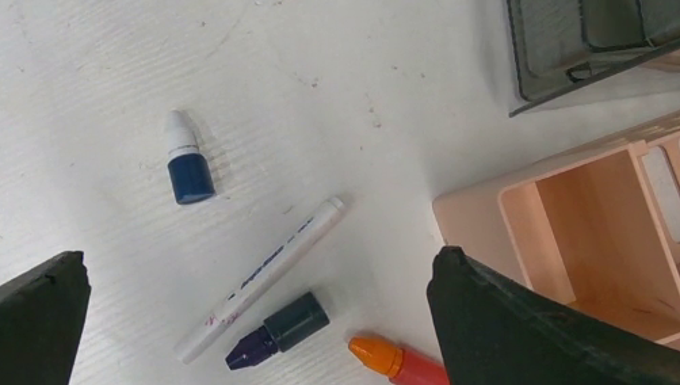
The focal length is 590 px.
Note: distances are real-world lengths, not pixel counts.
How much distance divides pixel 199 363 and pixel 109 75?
169mm

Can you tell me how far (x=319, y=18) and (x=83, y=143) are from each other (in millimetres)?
152

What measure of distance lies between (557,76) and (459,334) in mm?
216

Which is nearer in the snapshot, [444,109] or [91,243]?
[91,243]

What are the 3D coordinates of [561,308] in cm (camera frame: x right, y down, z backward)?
(3.9, 2.1, -11.0)

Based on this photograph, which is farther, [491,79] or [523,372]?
[491,79]

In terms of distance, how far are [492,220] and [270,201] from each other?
12.1 centimetres

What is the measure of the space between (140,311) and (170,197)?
0.07 meters

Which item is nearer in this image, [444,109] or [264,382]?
[264,382]

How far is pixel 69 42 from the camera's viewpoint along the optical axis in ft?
1.03

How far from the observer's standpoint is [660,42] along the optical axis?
238 mm

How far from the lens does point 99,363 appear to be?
0.30 metres

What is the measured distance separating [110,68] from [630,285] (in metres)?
0.29

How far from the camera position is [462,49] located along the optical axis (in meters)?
0.35

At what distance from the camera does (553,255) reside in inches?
13.83

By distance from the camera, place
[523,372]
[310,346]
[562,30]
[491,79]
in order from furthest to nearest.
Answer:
[491,79]
[310,346]
[562,30]
[523,372]

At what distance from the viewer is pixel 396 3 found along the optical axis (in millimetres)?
348

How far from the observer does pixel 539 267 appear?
349 millimetres

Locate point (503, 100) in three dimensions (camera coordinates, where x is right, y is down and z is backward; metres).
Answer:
(0.093, -0.053, -0.355)

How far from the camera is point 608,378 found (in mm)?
78

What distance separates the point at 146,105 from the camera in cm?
31.9

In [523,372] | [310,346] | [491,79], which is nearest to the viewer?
[523,372]

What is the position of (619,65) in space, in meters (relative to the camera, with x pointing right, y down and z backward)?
(0.117, -0.054, -0.264)
